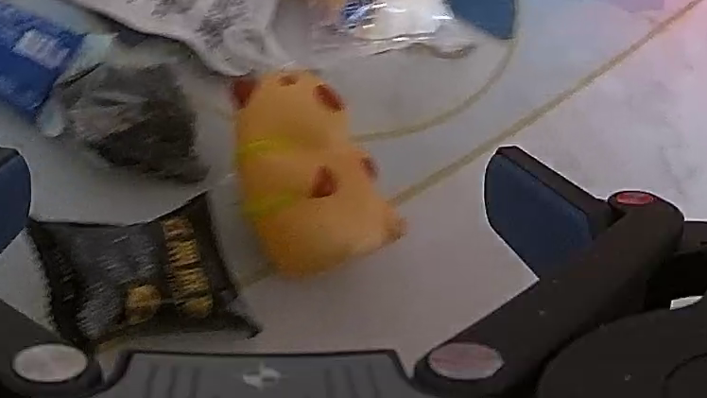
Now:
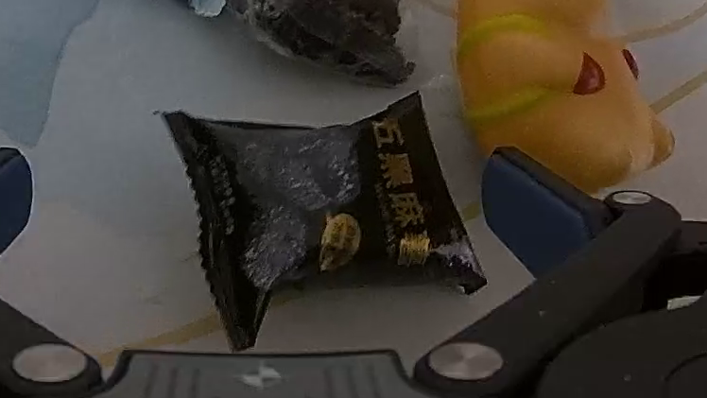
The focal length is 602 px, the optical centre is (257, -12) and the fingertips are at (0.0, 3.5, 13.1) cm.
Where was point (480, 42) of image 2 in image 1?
[247, 157]
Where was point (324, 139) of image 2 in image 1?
[129, 234]
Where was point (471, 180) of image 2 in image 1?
[249, 256]
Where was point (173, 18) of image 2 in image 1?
[24, 138]
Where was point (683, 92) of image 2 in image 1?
[434, 180]
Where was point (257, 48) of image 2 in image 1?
[86, 162]
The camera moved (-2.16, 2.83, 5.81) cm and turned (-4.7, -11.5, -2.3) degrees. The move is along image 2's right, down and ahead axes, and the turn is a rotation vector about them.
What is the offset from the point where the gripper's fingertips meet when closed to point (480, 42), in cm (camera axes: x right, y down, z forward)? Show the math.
In image 1: (247, 157)
Lens distortion: too large to triangulate
Estimated depth ≈ 13.9 cm
Right of the camera ≈ 5.4 cm
Down from the camera ≈ 1.3 cm
Offset = (right, down, depth) − fingertips = (5.4, 1.3, 13.9) − (0.0, 3.5, 13.1) = (5.4, -2.2, 0.8) cm
Between the fingers? no
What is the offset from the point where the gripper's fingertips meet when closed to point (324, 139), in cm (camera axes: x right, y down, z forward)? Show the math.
In image 1: (129, 234)
Lens distortion: too large to triangulate
Estimated depth ≈ 12.6 cm
Right of the camera = (x − centre x) × depth ÷ focal length = (324 − 257) × 12.6 ÷ 602 = 1.4 cm
Down from the camera = (y − centre y) × depth ÷ focal length = (139 − (-12)) × 12.6 ÷ 602 = 3.2 cm
Offset = (right, down, depth) − fingertips = (1.4, 3.2, 12.6) − (0.0, 3.5, 13.1) = (1.4, -0.3, -0.5) cm
Between the fingers? yes
